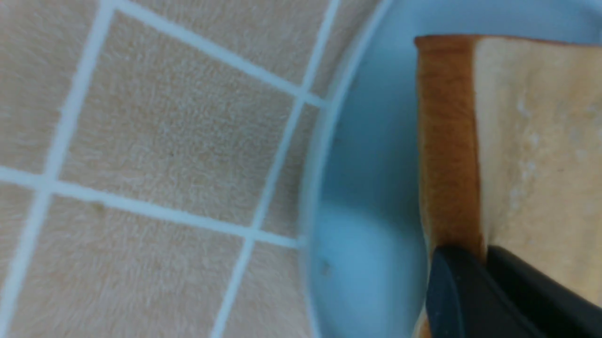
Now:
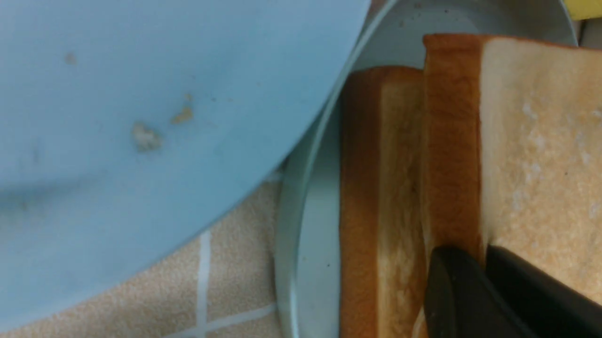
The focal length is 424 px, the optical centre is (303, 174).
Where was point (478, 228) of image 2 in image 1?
moved
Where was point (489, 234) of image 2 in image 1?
moved
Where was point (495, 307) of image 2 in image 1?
on the gripper
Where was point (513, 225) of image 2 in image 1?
moved
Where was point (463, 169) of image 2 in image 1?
moved
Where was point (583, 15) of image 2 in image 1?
out of view
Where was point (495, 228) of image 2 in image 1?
moved
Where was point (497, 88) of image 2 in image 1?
moved
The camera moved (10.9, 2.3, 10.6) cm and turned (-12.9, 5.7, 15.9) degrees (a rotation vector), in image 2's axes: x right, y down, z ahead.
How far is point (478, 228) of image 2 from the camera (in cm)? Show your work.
Same point in image 1: it moved, so can't triangulate
Estimated depth ≈ 10.5 cm
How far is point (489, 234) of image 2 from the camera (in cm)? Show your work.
Same point in image 1: it moved, so can't triangulate
Estimated depth ≈ 11.3 cm
